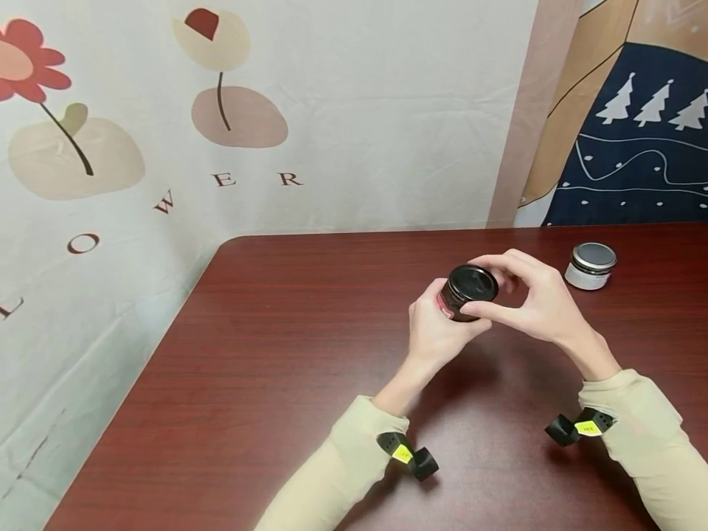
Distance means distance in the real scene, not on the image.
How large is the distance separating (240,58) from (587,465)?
2.372 ft

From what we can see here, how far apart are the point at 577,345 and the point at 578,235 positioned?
15.64 inches

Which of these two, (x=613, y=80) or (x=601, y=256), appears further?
(x=601, y=256)

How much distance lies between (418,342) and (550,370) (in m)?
0.22

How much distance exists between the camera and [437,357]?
362 mm

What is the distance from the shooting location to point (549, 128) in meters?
0.50

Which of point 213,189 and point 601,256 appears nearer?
point 601,256

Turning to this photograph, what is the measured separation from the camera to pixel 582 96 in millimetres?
454

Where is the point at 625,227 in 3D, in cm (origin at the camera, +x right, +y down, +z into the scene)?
(51.7, -8.0, 59.3)

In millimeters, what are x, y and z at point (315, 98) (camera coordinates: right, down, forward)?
(-54, -272, 526)

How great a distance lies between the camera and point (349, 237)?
74.9 cm

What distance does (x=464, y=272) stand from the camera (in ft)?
1.21

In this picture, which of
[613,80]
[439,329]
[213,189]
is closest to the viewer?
[439,329]

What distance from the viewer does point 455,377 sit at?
472mm

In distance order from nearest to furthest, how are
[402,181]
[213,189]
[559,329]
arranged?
1. [559,329]
2. [402,181]
3. [213,189]

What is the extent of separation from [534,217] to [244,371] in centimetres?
58.5

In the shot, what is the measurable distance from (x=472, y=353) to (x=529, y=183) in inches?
13.71

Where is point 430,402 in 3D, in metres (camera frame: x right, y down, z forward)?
(0.102, 0.205, 0.458)

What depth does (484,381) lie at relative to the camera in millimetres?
458

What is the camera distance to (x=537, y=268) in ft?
1.10

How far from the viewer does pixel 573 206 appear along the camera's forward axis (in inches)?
23.68

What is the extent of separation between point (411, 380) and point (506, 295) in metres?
0.15

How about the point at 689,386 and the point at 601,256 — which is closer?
the point at 689,386
